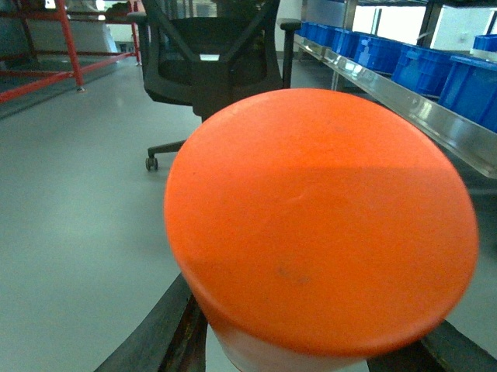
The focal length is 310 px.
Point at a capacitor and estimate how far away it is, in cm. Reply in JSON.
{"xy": [318, 218], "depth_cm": 6.8}
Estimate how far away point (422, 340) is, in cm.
6.8
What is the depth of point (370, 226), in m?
0.067
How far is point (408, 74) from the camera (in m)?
1.336
